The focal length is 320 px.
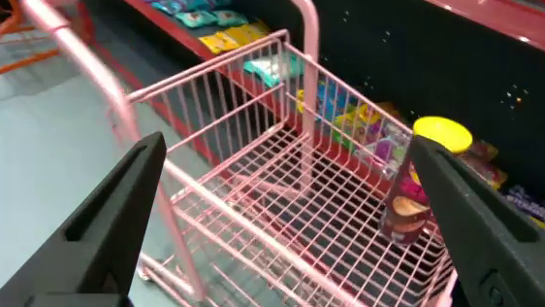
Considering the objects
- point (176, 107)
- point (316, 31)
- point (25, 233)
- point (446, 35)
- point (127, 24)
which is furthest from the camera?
point (127, 24)

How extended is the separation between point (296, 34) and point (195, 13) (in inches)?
14.37

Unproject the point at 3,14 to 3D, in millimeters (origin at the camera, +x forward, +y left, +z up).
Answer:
(1663, 1433, 741)

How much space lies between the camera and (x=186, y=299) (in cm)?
91.5

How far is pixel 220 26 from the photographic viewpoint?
1111 millimetres

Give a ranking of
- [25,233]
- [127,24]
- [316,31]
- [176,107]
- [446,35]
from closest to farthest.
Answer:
[316,31], [446,35], [25,233], [176,107], [127,24]

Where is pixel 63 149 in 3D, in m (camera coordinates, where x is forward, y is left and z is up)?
(1.285, 0.860, 0.018)

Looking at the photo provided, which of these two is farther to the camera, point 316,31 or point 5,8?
point 5,8

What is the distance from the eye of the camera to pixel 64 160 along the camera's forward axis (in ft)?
4.096

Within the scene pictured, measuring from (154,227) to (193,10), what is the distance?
782 mm

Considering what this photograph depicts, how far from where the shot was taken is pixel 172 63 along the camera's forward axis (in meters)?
1.571

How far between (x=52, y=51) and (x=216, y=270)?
1454 millimetres

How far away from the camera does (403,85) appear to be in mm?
912

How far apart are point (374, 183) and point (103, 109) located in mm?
1267

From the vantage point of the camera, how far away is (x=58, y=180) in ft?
3.899

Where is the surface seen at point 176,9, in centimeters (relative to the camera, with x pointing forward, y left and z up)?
(112.5, 33.9, 51.0)

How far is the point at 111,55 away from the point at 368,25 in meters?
1.291

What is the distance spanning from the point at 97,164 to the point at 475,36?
4.286 feet

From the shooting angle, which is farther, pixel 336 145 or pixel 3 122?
pixel 3 122

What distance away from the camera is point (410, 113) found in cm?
93.5

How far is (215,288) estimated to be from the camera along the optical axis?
96.7cm

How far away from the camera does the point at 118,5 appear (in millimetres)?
1877

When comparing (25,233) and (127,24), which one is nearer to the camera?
(25,233)
